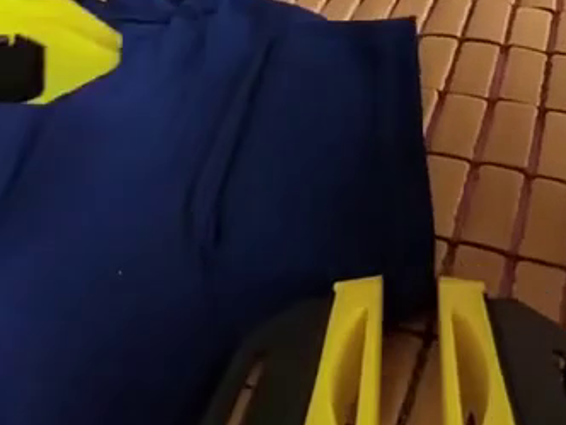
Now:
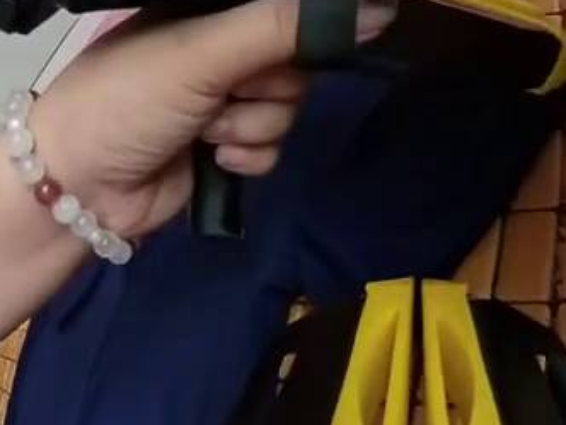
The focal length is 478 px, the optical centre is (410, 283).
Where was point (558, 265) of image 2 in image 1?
out of view
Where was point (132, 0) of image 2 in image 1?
moved
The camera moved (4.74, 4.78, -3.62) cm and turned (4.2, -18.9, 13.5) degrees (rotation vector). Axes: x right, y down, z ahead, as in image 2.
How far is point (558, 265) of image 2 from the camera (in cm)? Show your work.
Same point in image 1: out of view, so can't triangulate
Estimated depth ≈ 15.8 cm
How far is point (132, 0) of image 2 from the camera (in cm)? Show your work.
Same point in image 1: it moved, so can't triangulate
Estimated depth ≈ 10.9 cm
